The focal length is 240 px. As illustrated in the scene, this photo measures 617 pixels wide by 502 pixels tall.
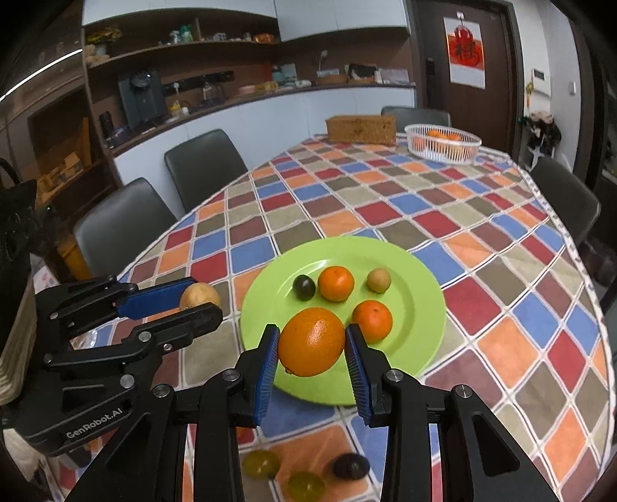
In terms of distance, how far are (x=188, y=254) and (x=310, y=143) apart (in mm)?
677

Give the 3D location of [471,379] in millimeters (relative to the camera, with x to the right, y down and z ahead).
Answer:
(151, 107, 170)

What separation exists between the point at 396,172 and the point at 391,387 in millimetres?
558

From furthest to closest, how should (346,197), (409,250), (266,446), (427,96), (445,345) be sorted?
(427,96)
(346,197)
(409,250)
(445,345)
(266,446)

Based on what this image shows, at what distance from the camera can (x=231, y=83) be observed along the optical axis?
1374 mm

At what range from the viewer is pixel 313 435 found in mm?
163

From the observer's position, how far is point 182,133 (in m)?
0.854

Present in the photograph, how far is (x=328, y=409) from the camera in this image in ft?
0.588

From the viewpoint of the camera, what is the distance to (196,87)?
44.69 inches

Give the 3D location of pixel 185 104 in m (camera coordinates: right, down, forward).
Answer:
(-0.829, -1.056, 1.124)

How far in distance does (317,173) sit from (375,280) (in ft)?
1.342

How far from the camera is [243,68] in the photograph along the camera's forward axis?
141.0 centimetres

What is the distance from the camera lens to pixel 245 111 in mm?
1141

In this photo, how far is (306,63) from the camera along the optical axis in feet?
5.143

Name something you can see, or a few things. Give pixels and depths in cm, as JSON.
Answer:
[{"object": "large orange", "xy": [311, 342], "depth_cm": 11.0}, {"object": "green plate", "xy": [417, 270], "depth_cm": 26.0}]

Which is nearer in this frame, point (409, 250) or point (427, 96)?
point (409, 250)

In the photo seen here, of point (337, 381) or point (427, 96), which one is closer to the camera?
point (337, 381)

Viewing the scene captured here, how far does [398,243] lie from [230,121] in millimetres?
1209
